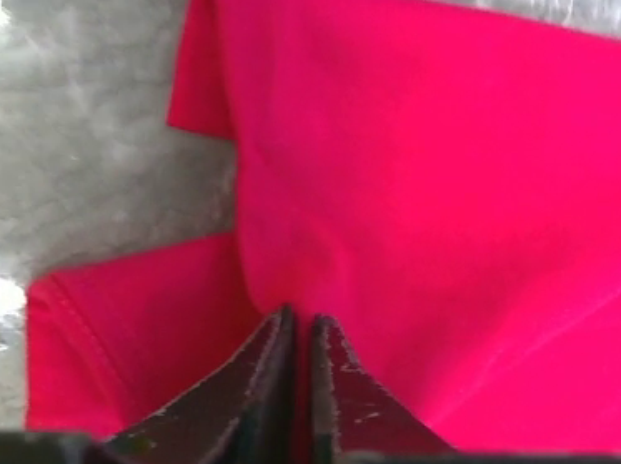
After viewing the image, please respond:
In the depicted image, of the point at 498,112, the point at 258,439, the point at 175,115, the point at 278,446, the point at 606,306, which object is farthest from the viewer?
the point at 606,306

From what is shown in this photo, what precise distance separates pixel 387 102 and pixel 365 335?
2.49 inches

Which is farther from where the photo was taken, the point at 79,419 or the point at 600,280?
the point at 600,280

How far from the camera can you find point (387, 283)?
0.590 feet

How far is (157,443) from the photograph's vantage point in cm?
7.5

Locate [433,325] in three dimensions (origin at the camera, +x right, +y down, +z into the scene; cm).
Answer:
(3.5, 2.7, 18.5)

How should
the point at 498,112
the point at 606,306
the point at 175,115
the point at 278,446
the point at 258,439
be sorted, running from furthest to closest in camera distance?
1. the point at 606,306
2. the point at 498,112
3. the point at 175,115
4. the point at 278,446
5. the point at 258,439

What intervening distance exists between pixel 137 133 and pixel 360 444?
0.102 m

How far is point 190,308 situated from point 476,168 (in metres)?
0.086

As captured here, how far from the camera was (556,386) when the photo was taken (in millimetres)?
222

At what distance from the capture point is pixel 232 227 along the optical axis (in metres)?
0.168

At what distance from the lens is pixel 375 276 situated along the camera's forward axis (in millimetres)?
178

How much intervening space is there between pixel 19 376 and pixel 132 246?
0.143 feet

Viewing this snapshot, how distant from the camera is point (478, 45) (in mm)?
168

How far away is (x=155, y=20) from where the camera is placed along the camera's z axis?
0.147 metres

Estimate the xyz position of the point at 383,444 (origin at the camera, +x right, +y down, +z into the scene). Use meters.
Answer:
(0.009, 0.025, 0.077)

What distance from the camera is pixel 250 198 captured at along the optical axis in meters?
0.162

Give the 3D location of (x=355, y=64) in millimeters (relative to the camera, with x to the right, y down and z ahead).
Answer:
(11, -41, 161)

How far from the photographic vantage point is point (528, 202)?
0.186m

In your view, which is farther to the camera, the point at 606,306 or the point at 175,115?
the point at 606,306

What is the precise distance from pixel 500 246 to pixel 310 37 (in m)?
0.080

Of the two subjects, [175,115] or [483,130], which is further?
[483,130]

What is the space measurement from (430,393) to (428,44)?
0.097 m
